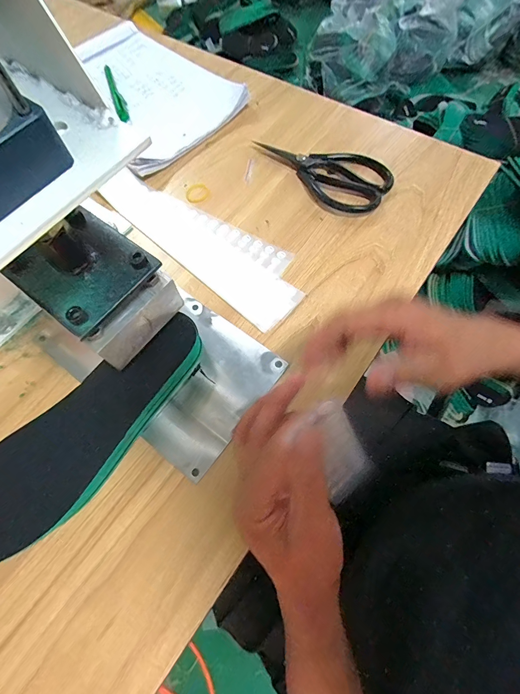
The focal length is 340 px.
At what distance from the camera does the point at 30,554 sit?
0.970 feet

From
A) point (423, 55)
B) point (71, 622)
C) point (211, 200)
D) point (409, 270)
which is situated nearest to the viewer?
point (71, 622)

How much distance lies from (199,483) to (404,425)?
0.195m

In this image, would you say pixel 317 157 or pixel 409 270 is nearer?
pixel 409 270

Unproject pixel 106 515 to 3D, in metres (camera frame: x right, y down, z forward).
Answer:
(-0.136, 0.150, 0.305)

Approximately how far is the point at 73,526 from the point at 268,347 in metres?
0.239

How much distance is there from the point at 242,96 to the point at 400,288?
1.194 feet

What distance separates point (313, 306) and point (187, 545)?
0.839ft

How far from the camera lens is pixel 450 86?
176.2 cm

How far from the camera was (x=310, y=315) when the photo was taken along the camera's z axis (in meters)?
0.366

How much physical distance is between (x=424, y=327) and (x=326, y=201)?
25.3cm

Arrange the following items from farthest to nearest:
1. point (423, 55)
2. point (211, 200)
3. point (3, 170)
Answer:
point (423, 55)
point (211, 200)
point (3, 170)

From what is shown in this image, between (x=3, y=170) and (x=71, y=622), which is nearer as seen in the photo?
(x=3, y=170)

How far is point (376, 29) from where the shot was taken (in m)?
1.455

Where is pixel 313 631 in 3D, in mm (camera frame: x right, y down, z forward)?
(32, 174, 210)

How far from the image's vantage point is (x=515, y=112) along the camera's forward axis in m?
1.348

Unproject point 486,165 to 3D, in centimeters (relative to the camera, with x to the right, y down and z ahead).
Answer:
(28.8, -23.0, 43.6)

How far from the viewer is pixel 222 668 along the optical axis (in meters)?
0.878

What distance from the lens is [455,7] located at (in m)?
1.614

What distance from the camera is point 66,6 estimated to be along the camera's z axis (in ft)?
2.214

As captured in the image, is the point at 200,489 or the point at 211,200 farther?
the point at 211,200

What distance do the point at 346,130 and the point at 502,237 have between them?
1.354ft

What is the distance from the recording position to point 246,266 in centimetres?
39.9
